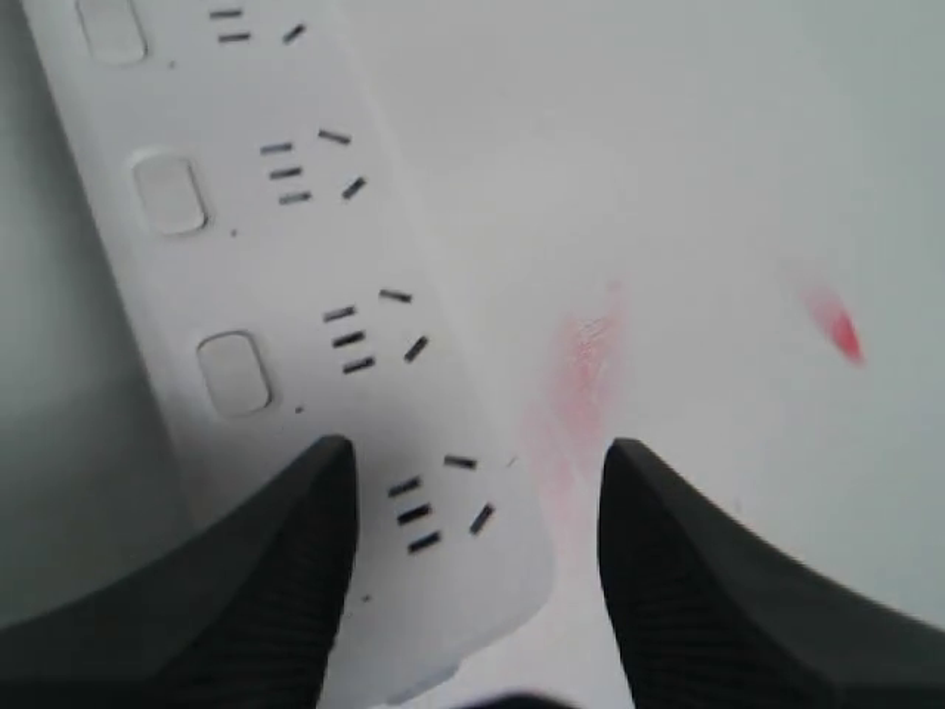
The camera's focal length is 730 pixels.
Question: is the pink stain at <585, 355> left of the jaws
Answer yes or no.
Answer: No.

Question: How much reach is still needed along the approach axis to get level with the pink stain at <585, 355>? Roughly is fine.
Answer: 11 cm.

